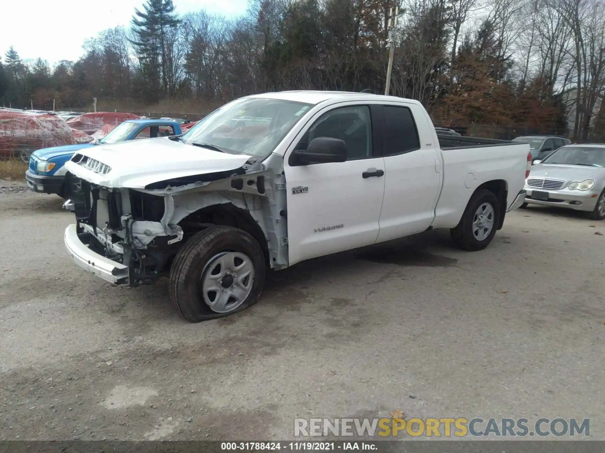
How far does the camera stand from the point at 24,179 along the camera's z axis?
39.9 feet

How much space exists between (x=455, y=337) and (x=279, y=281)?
200 cm

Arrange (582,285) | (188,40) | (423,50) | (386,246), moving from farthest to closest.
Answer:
(188,40) > (423,50) > (386,246) > (582,285)

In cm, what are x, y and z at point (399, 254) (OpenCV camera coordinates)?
(132, 38, 663)

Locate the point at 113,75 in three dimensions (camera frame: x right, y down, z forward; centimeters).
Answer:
(-2230, -1788, 5747)

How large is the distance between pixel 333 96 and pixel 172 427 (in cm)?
350

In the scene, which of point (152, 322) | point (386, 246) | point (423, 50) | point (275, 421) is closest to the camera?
point (275, 421)

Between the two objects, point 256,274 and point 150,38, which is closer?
point 256,274

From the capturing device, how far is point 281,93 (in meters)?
5.38

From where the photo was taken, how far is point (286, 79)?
3775 centimetres

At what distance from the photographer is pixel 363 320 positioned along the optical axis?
14.5ft

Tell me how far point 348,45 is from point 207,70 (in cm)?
1887

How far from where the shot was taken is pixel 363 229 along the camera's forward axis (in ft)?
16.8

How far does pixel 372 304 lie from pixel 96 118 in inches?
676

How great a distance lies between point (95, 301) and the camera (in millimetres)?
4676

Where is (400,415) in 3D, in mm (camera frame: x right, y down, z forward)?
(617, 1199, 3084)

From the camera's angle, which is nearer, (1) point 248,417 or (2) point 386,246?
(1) point 248,417

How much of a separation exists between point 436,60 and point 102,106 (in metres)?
36.7

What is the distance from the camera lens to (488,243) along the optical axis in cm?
705

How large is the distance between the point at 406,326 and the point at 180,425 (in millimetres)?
2192

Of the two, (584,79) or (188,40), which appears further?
(188,40)

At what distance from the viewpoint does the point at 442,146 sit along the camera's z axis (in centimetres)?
699

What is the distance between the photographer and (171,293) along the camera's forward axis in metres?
4.07
